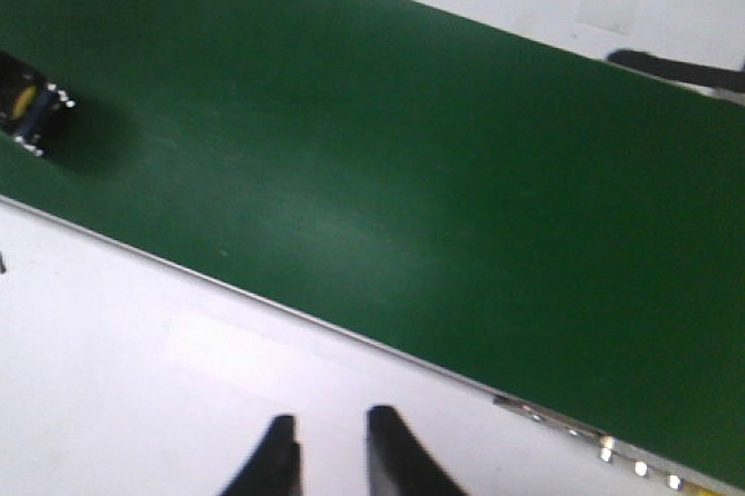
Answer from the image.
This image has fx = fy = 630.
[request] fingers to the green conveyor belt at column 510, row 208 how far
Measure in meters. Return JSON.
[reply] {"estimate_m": 0.181}
